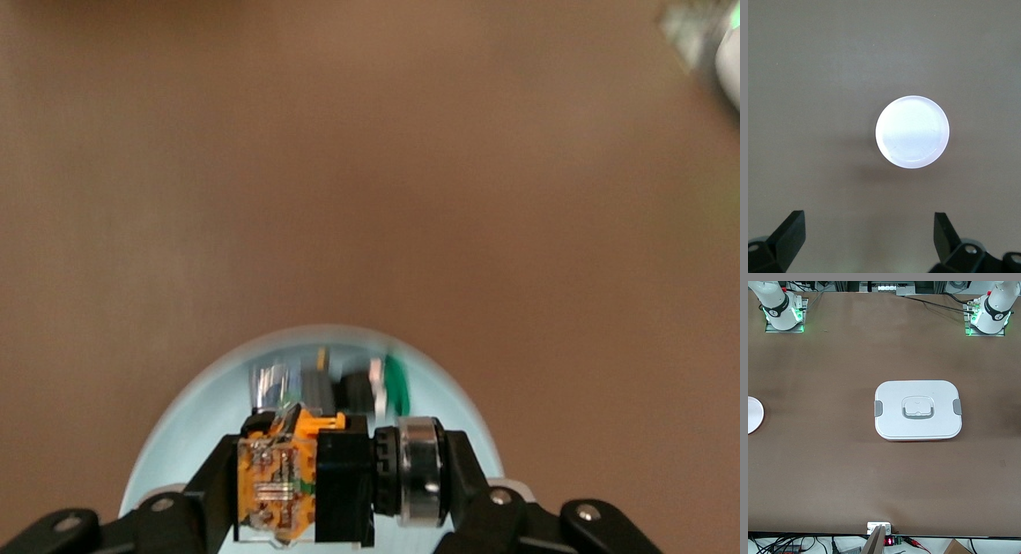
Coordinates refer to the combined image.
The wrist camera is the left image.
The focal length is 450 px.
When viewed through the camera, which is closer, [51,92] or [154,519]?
[154,519]

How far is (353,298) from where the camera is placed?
0.897 ft

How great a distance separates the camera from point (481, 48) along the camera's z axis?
37.3 cm

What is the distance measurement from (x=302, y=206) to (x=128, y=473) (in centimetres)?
17.6

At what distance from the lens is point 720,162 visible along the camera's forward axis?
38.0cm

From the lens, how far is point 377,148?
316 millimetres

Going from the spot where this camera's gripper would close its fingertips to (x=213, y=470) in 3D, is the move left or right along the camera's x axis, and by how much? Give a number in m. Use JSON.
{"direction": "left", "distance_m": 0.032}

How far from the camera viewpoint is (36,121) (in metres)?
0.275

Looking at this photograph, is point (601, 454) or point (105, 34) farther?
point (105, 34)

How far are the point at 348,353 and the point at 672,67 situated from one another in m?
0.412

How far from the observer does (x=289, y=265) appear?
27.3cm

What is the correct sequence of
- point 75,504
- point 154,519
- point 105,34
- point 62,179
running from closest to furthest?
point 154,519 → point 75,504 → point 62,179 → point 105,34

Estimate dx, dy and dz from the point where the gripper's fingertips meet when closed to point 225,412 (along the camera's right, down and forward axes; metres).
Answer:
(-0.067, 0.005, 0.069)

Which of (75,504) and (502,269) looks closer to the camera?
(75,504)

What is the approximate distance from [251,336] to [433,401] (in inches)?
4.27

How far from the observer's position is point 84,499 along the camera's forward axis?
21.1cm

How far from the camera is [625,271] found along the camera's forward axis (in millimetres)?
320

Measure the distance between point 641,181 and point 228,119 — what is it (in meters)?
0.319

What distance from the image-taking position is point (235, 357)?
0.230 metres

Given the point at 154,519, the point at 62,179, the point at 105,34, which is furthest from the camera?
the point at 105,34

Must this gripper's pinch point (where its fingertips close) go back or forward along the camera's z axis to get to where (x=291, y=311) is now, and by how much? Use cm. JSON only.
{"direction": "forward", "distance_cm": 9.9}

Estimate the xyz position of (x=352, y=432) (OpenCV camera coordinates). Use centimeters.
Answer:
(-0.6, 4.4, 13.2)

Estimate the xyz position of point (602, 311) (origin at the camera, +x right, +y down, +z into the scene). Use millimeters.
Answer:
(157, 20, 304)

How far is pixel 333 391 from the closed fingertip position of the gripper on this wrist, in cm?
6.4

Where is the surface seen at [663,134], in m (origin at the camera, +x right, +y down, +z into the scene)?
(0.247, -0.126, 0.379)

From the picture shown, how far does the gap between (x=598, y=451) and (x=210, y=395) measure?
227mm

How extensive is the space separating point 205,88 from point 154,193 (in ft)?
0.286
